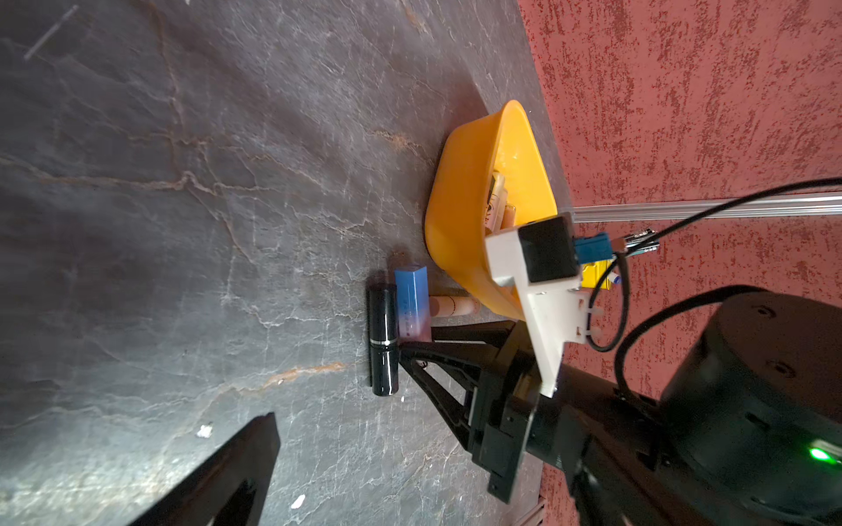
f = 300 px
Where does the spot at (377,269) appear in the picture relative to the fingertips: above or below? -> above
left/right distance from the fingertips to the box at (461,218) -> 1.4 in right
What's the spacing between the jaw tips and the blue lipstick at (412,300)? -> around 5.2 in
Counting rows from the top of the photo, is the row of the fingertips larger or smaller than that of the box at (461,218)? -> larger
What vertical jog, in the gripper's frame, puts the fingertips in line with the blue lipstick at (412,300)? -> 1.5 in down
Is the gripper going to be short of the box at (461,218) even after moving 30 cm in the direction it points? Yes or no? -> no
